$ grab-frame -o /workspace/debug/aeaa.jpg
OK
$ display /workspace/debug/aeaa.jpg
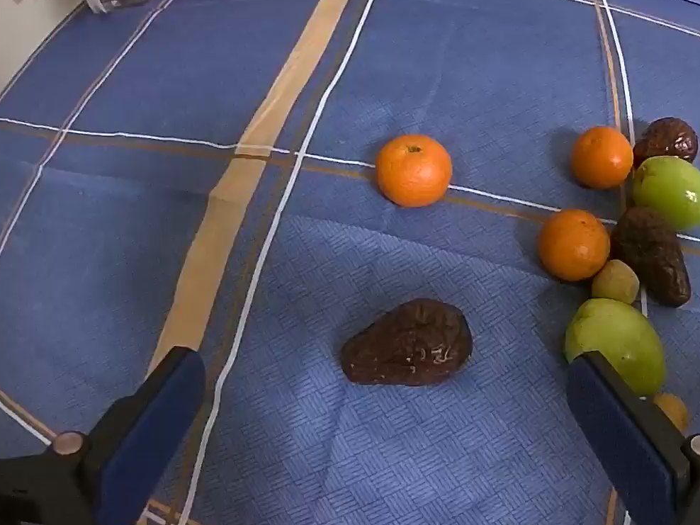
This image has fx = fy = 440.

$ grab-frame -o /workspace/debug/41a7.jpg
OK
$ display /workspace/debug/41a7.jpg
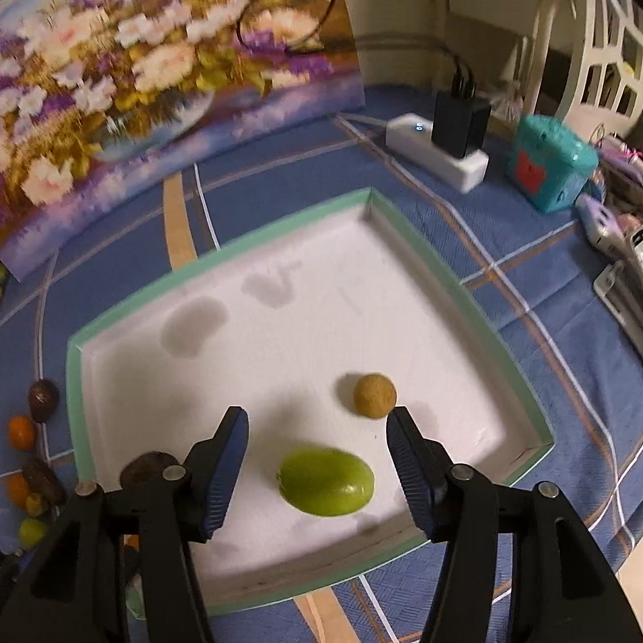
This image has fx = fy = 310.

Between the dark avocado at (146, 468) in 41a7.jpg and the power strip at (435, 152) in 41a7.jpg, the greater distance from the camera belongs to the power strip.
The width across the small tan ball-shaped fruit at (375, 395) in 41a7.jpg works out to 2.5cm.
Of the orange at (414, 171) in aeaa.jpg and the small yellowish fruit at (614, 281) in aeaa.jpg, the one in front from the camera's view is the small yellowish fruit.
